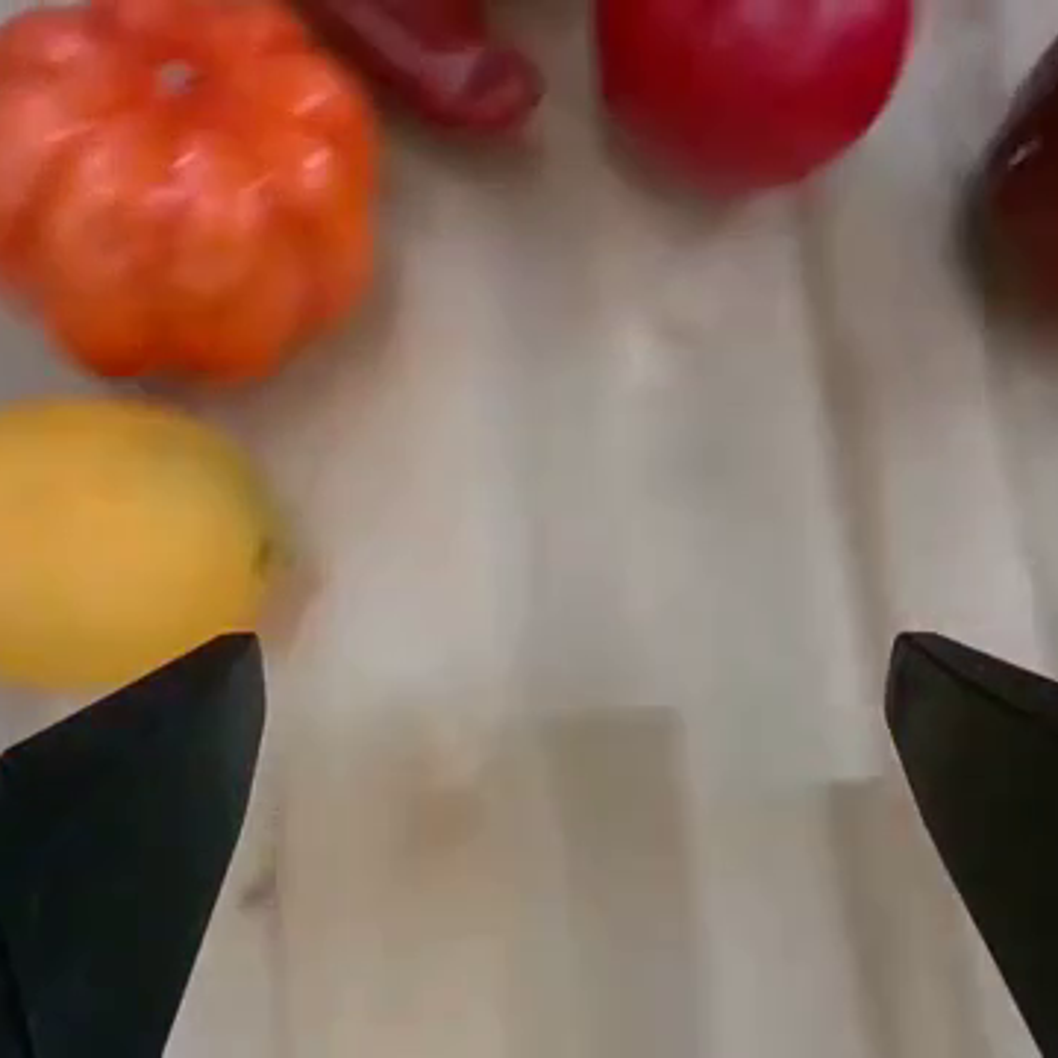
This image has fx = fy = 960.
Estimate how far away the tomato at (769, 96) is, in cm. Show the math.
True size ~ 5.8 cm
Opposite edges: (603, 96), (889, 96)
Apparent size = 889 - 603 = 286 px
Distance = focal length * true size / apparent size = 960 * 5.8 / 286 = 19.5 cm
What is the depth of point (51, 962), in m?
0.07
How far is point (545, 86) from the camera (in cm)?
24.0
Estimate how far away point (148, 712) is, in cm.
8.3
